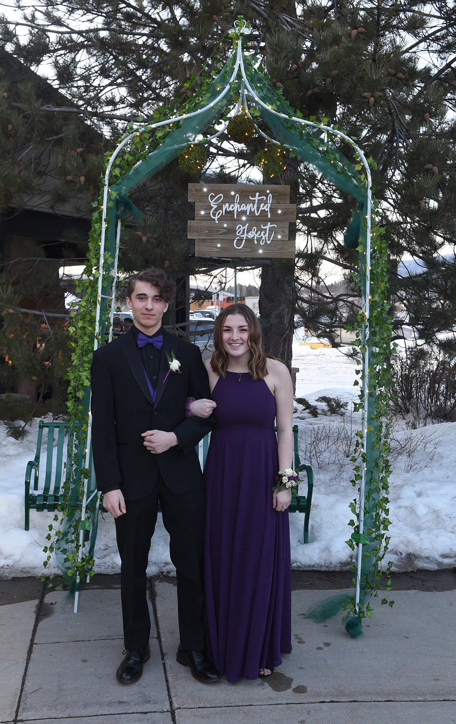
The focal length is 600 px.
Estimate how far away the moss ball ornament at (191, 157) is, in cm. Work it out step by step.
Opposite edges: (178, 158), (207, 158)
True size ≈ 20.9 cm
Size in pixels = 207 − 178 = 29 px
Distance from the camera = focal length × true size ÷ size in pixels = 600 × 20.9 ÷ 29 = 432.4 cm
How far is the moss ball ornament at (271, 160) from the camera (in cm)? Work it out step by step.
Opposite edges: (269, 143), (269, 177)
True size ≈ 25.0 cm
Size in pixels = 177 − 143 = 34 px
Distance from the camera = focal length × true size ÷ size in pixels = 600 × 25.0 ÷ 34 = 441.2 cm
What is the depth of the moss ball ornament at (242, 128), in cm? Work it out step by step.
Opposite edges: (244, 112), (244, 144)
True size ≈ 22.2 cm
Size in pixels = 144 − 112 = 32 px
Distance from the camera = focal length × true size ÷ size in pixels = 600 × 22.2 ÷ 32 = 416.2 cm
